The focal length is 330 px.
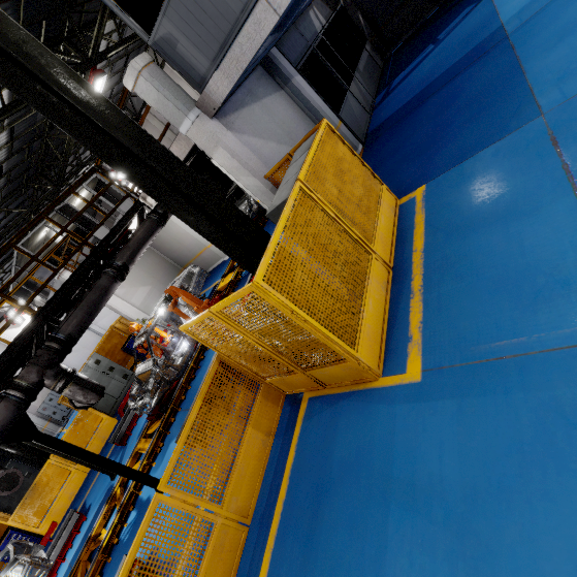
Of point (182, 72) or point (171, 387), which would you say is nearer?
point (182, 72)

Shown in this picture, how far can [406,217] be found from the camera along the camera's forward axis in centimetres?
633

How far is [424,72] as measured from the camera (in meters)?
10.2

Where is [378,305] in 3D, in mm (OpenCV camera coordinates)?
(1357, 252, 5083)

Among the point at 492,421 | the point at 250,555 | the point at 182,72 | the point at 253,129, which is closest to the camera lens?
the point at 492,421

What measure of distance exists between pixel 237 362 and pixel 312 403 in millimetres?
1347

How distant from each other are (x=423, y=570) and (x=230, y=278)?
34.2 feet

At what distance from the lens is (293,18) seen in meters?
8.37

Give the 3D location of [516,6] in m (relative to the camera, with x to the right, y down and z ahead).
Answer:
(5.43, -6.73, 8.10)

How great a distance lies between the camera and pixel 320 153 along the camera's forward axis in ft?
18.1

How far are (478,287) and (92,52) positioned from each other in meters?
13.3

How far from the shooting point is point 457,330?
13.3 ft

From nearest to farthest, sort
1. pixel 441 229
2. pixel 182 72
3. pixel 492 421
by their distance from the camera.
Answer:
pixel 492 421, pixel 441 229, pixel 182 72

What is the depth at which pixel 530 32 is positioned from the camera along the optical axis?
6913mm

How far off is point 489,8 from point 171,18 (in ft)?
29.3

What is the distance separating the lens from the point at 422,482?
131 inches

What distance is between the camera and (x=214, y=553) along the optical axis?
4.28m

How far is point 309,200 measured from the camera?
484 cm

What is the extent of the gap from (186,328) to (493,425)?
3.95 meters

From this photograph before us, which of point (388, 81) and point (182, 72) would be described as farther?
point (388, 81)

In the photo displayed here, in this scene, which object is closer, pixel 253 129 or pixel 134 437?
pixel 253 129

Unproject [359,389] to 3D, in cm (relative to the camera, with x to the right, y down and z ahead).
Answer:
(99, 141, 466)

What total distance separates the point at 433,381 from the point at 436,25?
14065 mm
